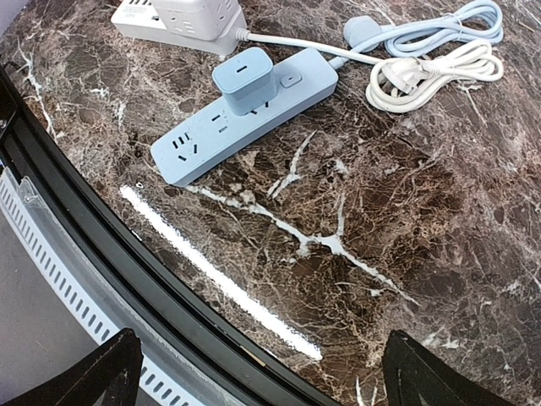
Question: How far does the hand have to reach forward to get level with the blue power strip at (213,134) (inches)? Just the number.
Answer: 6.7

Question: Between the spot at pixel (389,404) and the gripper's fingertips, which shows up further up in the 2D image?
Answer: the gripper's fingertips

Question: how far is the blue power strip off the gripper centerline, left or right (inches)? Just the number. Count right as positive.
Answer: -1.6

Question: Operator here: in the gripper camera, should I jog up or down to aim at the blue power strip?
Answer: up

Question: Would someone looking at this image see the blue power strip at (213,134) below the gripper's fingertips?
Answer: no

